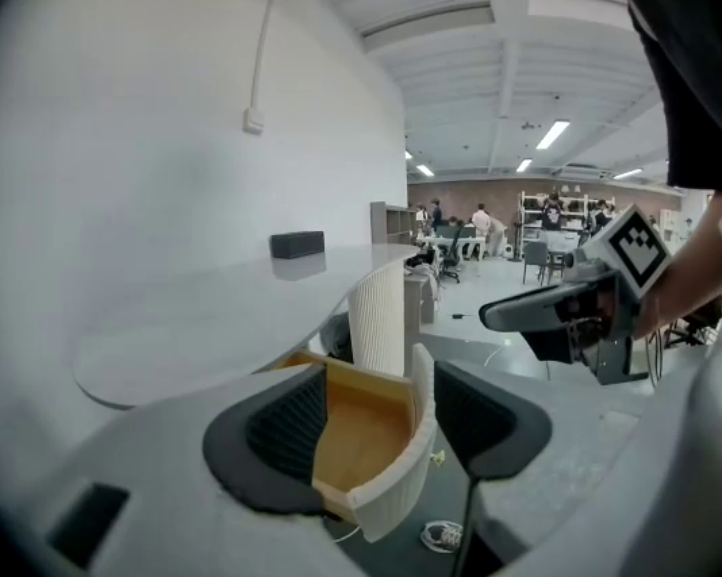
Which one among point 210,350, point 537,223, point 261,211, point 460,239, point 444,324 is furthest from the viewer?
point 537,223

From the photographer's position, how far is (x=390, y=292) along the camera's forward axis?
3.152ft

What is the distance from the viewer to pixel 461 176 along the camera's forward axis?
187.75 inches

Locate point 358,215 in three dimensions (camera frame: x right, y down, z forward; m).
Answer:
(-0.022, -0.541, 1.459)

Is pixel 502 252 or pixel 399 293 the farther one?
pixel 502 252

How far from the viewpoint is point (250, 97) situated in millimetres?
604

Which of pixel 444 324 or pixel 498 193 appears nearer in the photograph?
pixel 444 324

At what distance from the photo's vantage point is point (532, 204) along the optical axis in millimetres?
4291

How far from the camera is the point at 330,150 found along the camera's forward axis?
3.581 feet

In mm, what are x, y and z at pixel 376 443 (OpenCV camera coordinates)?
(22, 293, 340)

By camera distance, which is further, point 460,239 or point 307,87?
point 460,239

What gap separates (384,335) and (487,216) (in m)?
5.587

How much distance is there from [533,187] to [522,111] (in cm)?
334.8

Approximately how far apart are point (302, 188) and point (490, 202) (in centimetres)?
581.9

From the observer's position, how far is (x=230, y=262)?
0.730m

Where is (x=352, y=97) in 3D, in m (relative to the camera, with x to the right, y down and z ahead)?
(-0.106, -1.404, 1.150)

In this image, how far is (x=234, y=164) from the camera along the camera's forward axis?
65.2 centimetres

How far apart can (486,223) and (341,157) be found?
209.00 inches

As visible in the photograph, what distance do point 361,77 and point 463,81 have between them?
158.4cm

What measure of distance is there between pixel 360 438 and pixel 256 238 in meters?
0.795

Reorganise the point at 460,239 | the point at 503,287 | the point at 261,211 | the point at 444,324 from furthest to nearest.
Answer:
the point at 460,239
the point at 503,287
the point at 444,324
the point at 261,211

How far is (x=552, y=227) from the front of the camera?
340.4cm

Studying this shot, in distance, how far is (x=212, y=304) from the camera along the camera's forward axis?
1.252 feet
